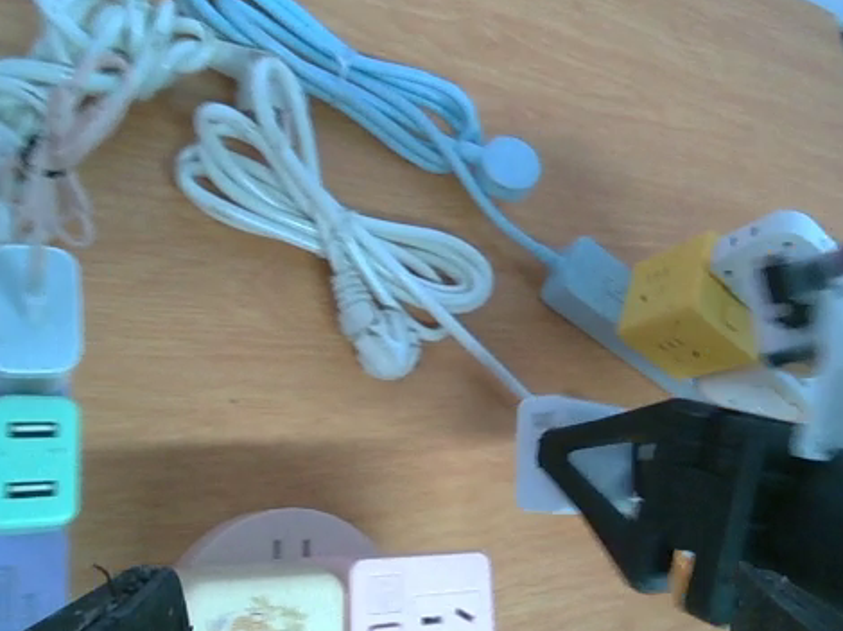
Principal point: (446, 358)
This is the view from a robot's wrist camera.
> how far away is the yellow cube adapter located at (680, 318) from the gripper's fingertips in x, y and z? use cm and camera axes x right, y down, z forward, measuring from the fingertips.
12.9, -5.6, 29.2
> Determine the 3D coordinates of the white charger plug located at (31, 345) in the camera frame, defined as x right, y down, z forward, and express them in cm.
-13.1, -0.4, 22.0
